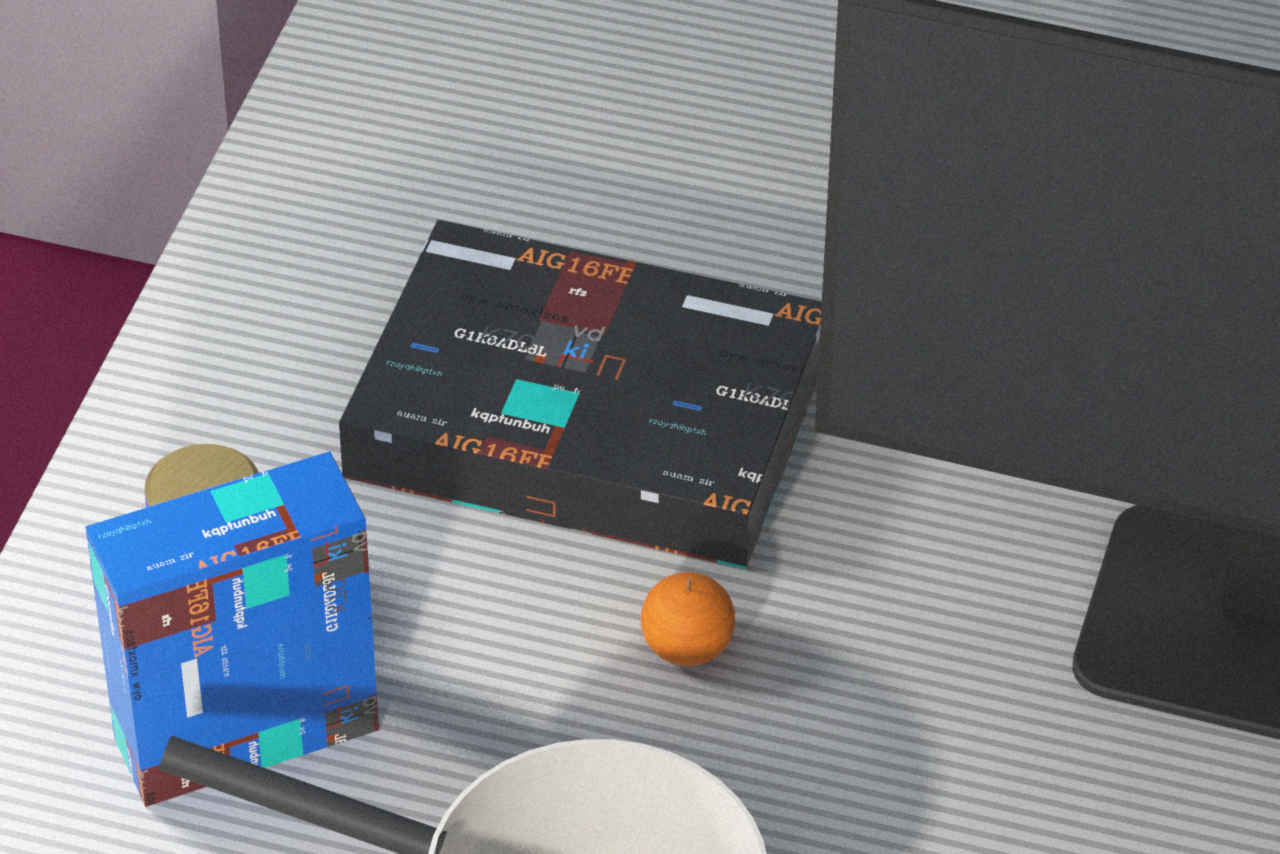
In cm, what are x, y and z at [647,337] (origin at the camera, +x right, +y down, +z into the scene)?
(0.5, -6.1, 276.6)

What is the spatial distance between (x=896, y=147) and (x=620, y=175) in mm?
536

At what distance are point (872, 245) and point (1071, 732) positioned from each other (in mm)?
345

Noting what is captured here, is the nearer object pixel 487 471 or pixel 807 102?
pixel 487 471

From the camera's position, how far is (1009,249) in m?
2.48

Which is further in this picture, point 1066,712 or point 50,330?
point 50,330

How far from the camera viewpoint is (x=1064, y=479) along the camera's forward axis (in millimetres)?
2607

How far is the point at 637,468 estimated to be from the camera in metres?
2.68

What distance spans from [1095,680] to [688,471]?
0.30m

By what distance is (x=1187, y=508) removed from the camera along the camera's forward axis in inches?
102.04

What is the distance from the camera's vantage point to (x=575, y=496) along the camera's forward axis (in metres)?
2.69

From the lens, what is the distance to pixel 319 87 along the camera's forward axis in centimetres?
302.1

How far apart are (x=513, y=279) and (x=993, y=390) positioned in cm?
39.5

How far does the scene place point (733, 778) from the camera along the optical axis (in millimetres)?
2574

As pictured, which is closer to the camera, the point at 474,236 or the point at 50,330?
the point at 474,236

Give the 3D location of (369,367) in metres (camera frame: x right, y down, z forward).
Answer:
(-0.182, -0.040, 2.744)

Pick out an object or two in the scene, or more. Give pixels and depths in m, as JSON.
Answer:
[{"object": "box", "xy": [237, 621], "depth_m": 2.470}]

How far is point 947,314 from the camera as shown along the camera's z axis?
2.53 metres
